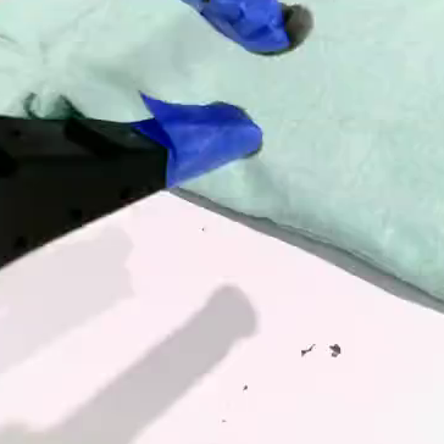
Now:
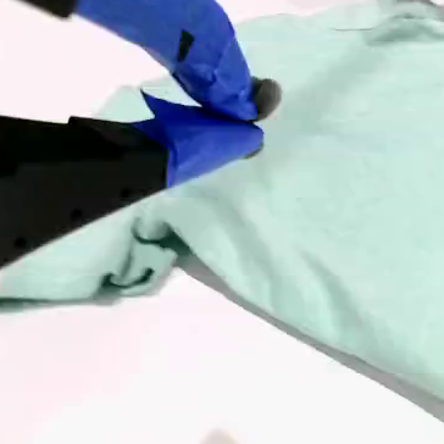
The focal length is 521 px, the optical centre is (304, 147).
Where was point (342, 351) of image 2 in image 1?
[252, 216]
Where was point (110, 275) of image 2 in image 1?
hidden
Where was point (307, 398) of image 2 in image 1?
[214, 254]
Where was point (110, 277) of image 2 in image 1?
hidden
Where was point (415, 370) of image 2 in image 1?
[326, 227]
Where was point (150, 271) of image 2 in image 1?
hidden
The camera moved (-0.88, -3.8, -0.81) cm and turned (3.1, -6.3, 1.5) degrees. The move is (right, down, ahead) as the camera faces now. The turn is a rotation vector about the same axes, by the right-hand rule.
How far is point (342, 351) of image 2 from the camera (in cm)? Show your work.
Same point in image 1: (252, 216)
Lens distortion: too large to triangulate
Estimated depth ≈ 16.2 cm
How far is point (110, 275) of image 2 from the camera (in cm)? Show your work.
Same point in image 1: hidden, so can't triangulate
Estimated depth ≈ 19.1 cm
